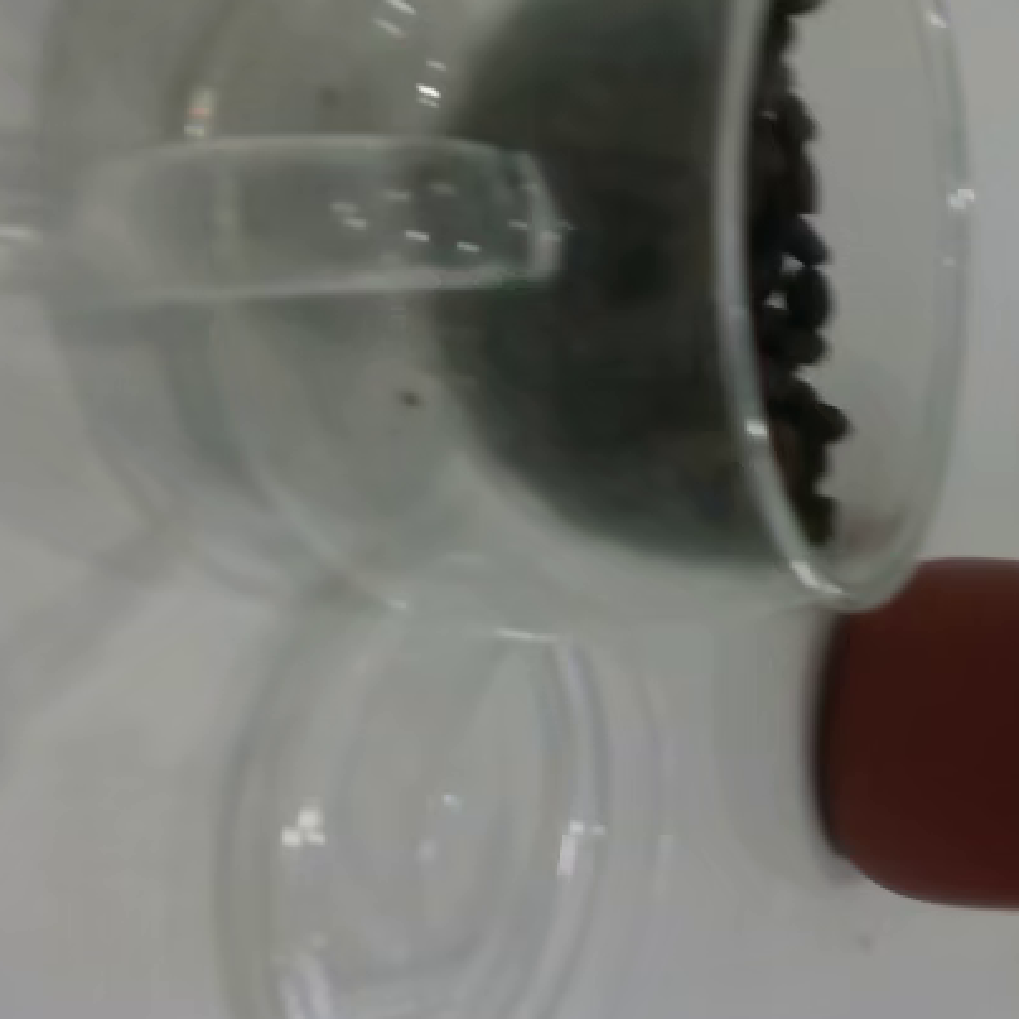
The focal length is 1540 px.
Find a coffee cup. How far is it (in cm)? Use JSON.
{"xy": [561, 273], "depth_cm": 17.5}
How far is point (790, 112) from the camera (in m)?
0.204
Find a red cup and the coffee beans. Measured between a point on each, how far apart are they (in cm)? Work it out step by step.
Red cup: at (992, 735), depth ≈ 36.7 cm
Coffee beans: at (795, 298), depth ≈ 20.8 cm
Difference in the image plane ≈ 9.4 cm
Depth difference = 36.7 - 20.8 = 15.9 cm
Distance = sqrt(difference in the image plane^2 + depth difference^2) = sqrt(9.4^2 + 15.9^2) = 18.5 cm
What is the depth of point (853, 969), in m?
0.426
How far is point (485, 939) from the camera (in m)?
0.262
